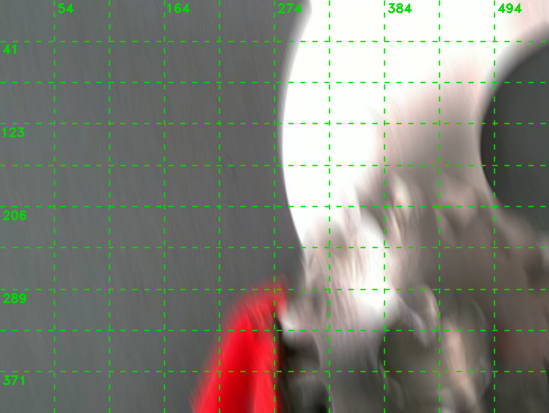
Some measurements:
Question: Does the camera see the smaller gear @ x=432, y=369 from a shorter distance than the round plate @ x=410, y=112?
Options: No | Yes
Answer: Yes

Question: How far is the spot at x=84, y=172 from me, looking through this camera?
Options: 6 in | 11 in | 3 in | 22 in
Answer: 6 in

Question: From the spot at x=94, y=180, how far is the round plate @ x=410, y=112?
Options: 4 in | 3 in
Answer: 3 in

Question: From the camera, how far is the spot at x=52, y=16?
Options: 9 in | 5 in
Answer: 5 in

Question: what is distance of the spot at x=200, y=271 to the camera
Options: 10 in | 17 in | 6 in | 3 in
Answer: 6 in

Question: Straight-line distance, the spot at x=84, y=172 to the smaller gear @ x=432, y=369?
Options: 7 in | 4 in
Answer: 4 in

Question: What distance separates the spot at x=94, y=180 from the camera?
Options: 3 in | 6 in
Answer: 6 in

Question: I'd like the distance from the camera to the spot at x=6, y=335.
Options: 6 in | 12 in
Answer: 6 in

